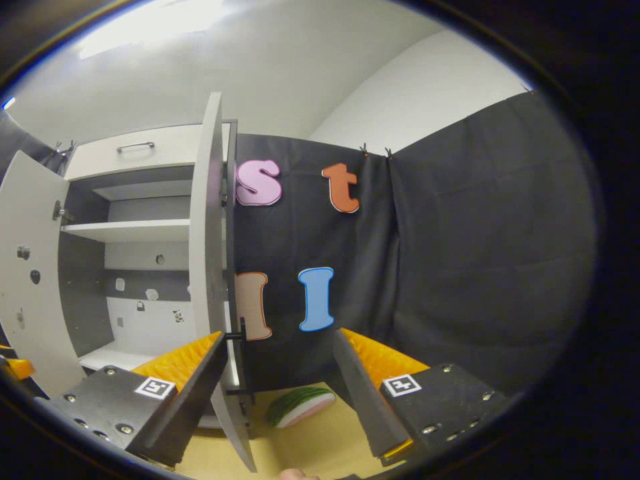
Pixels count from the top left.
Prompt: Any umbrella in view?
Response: No

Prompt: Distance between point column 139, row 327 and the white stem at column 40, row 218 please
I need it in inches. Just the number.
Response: White stem not visible

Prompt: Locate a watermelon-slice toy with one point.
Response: column 299, row 405

